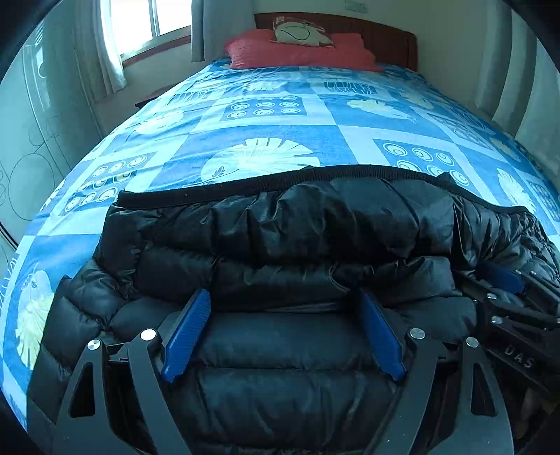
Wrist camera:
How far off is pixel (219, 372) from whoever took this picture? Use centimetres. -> approx. 7.9 centimetres
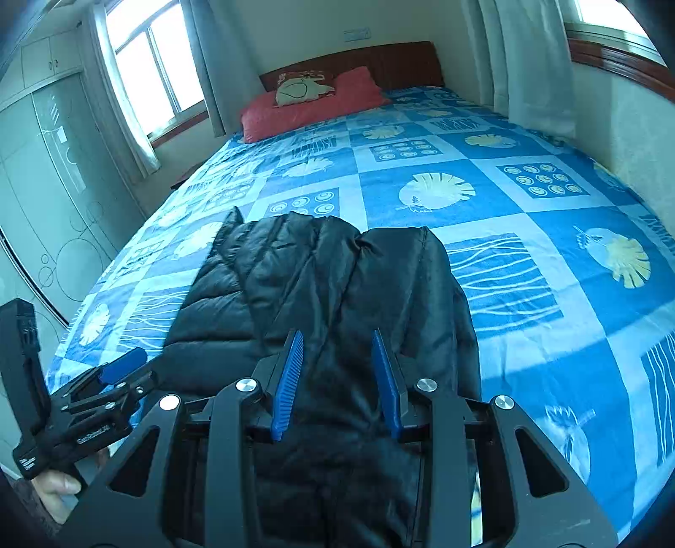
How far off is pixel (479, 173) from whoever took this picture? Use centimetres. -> approx. 41.7 centimetres
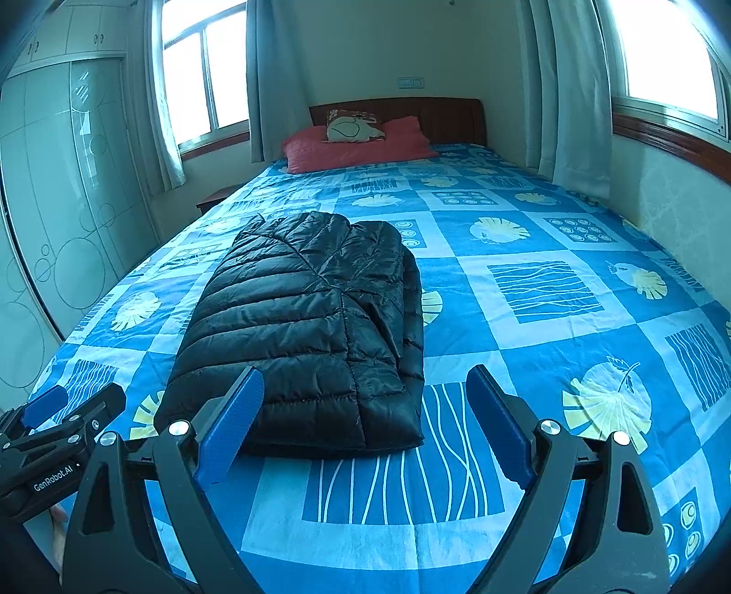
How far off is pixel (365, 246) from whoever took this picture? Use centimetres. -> approx. 31.1 centimetres
